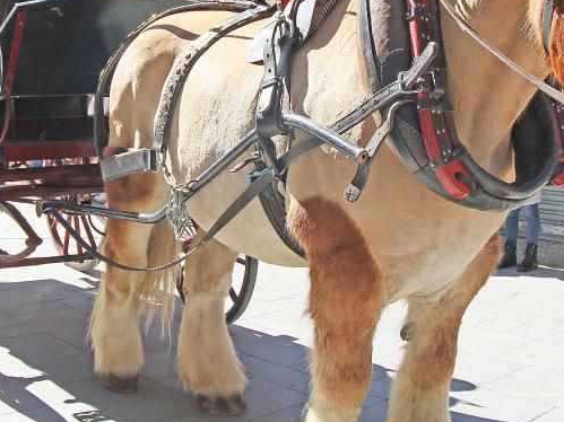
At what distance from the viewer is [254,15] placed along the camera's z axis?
3.49 m

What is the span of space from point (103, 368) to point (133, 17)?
1.88 metres

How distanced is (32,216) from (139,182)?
677cm

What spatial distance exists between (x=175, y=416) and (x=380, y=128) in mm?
2020

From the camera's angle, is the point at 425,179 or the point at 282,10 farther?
the point at 282,10

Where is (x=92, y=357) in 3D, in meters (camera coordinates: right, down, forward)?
(-1.05, 0.81, 4.77)

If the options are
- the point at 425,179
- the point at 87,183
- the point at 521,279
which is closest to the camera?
the point at 425,179

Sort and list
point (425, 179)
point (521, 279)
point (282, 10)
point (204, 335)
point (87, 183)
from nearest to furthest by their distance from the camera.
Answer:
1. point (425, 179)
2. point (282, 10)
3. point (204, 335)
4. point (87, 183)
5. point (521, 279)

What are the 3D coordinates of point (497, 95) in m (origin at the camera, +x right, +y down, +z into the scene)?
(0.64, -0.35, 2.49)

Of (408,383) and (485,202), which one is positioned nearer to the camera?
(485,202)

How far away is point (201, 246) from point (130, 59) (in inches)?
38.0

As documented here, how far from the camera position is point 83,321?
5565mm

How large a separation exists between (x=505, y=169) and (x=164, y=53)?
5.92 ft

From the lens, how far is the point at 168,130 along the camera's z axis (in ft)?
11.7

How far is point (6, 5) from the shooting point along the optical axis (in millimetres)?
4531

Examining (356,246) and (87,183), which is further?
(87,183)

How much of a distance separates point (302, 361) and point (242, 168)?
77.0 inches

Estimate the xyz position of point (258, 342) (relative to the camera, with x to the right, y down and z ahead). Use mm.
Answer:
(-139, 780, 5097)

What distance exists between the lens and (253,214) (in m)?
3.15

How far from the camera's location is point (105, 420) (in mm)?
3853

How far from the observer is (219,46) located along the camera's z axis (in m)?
3.44

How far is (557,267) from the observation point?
7247 mm

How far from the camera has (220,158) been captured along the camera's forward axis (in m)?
3.10
